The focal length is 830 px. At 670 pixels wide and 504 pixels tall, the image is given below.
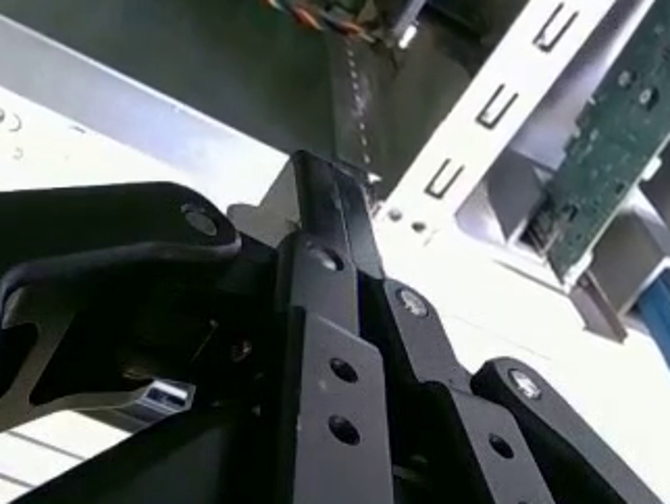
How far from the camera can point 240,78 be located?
0.24m

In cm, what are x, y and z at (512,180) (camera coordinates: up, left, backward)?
(3.3, -8.2, -38.6)

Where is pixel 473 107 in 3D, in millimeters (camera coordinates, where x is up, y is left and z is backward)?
(34, -33, -196)

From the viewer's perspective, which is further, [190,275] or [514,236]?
[514,236]

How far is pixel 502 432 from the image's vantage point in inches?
3.83

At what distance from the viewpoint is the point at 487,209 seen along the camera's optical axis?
0.40 metres

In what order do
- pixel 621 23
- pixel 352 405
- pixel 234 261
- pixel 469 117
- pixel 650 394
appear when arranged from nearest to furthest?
pixel 352 405
pixel 234 261
pixel 469 117
pixel 621 23
pixel 650 394

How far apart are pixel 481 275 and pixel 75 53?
0.913 feet

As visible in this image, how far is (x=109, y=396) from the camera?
105mm

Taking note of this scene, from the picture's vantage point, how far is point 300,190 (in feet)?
0.47

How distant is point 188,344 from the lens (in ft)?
0.36

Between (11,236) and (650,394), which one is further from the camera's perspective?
(650,394)

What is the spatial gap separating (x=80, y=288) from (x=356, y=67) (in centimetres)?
23.1

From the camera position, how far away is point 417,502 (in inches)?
3.55

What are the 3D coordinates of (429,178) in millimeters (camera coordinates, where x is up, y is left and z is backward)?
(18, -23, -206)

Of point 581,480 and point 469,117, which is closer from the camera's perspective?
point 581,480

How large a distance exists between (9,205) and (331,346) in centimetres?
4.0

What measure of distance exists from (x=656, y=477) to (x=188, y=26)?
421 mm

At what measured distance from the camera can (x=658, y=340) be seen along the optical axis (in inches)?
14.83

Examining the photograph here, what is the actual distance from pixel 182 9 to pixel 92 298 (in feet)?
0.61

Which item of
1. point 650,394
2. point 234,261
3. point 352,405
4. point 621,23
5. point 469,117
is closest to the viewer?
point 352,405

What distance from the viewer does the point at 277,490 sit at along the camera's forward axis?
0.231ft
